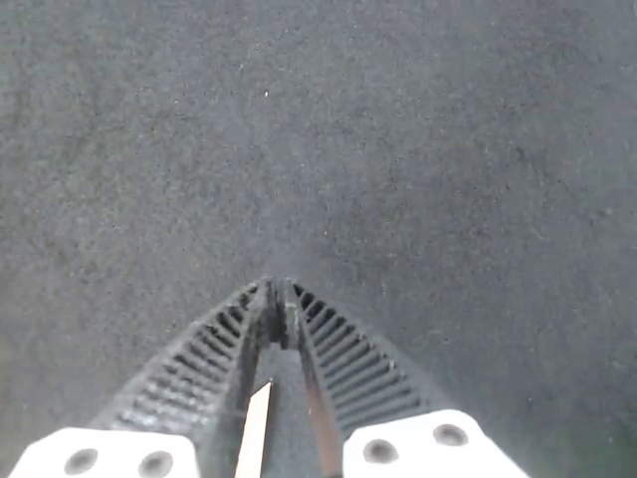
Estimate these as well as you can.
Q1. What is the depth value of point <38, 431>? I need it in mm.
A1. 159 millimetres

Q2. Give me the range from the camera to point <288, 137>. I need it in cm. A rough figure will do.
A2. 17 centimetres

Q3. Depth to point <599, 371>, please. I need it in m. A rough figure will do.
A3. 0.16 metres

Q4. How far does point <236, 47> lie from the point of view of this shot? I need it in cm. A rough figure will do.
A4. 18 centimetres

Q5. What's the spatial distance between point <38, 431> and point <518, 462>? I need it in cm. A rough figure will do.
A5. 17 centimetres

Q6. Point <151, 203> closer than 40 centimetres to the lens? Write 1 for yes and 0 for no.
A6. 1

